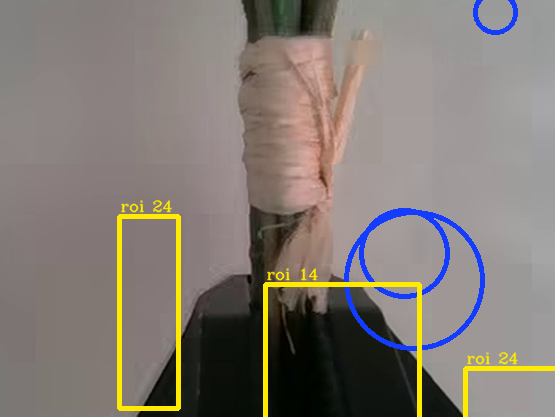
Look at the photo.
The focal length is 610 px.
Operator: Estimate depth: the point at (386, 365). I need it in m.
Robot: 0.068
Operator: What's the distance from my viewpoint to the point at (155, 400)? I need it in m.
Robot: 0.065
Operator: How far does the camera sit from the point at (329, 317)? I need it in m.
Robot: 0.073
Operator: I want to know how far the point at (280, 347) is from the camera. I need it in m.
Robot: 0.076
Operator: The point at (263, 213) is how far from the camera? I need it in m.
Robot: 0.079
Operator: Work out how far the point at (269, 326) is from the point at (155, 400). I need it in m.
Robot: 0.018
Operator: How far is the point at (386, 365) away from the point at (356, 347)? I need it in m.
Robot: 0.004
